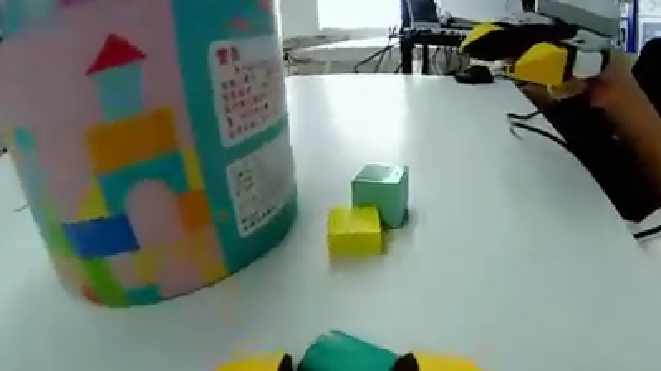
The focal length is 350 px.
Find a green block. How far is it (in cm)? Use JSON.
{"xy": [380, 186], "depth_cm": 20.2}
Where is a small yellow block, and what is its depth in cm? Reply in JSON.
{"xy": [355, 231], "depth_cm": 18.4}
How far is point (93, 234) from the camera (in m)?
0.134
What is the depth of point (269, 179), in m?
0.187
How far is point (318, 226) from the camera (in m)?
0.221
